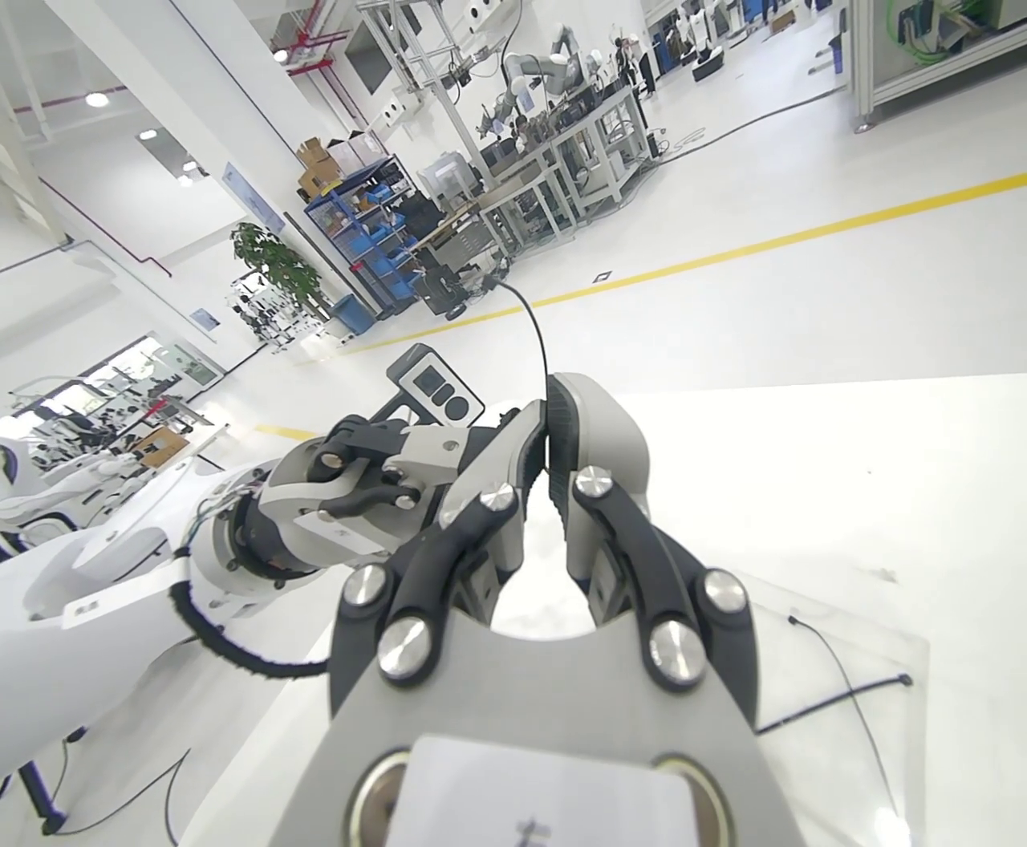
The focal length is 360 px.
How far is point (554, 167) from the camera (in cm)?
336.6
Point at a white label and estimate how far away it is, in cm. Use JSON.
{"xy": [465, 792], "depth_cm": 4.6}
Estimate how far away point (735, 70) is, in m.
4.460
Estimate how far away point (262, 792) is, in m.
0.321
